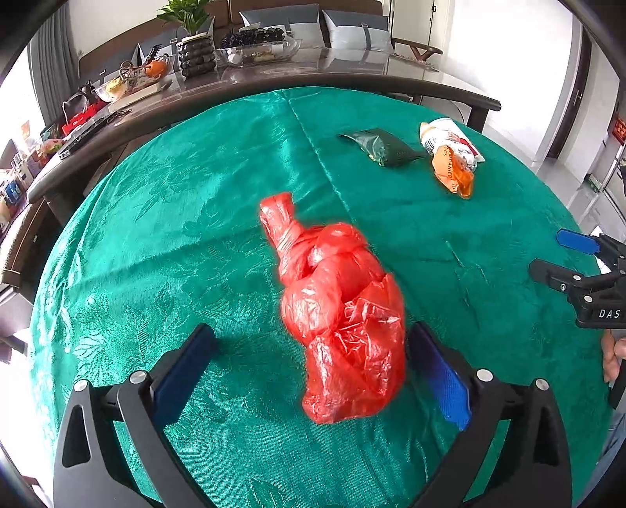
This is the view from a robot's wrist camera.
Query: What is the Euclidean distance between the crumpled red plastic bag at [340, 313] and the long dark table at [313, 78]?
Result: roughly 42.1 cm
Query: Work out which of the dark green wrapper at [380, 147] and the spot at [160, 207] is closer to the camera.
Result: That would be the spot at [160, 207].
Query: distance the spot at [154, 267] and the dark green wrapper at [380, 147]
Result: Approximately 20.4 cm.
